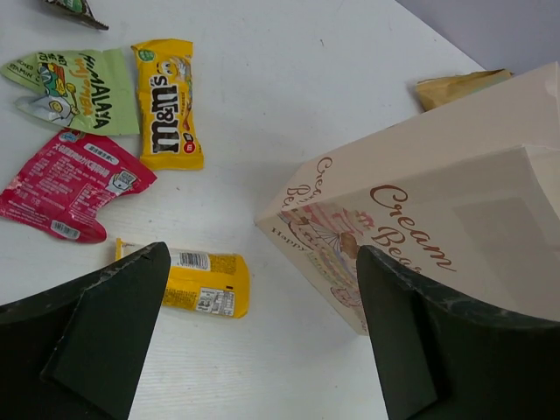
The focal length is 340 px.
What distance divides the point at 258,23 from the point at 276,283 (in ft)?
1.07

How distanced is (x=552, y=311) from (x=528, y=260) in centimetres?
4.9

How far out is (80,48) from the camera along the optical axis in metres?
0.32

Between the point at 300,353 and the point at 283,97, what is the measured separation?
1.031 ft

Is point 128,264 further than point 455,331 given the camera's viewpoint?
Yes

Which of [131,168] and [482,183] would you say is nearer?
[482,183]

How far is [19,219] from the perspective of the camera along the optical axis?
10.87 inches

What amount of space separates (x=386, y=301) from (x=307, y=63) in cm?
43.2

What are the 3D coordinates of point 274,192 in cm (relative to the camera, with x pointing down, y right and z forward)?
(-2.5, 0.1, 40.9)

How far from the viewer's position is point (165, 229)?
1.104 ft

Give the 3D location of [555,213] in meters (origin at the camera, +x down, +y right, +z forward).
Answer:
(0.000, 0.145, 0.175)

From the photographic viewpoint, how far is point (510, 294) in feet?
0.76

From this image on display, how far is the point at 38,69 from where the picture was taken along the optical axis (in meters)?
0.29

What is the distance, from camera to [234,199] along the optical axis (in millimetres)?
381

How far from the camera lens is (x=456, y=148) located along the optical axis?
20.4cm

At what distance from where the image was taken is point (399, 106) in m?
0.57

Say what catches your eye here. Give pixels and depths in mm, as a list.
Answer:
- light green packet (84, 88): 307 mm
- red-pink packet (75, 183): 288 mm

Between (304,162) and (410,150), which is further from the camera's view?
(304,162)
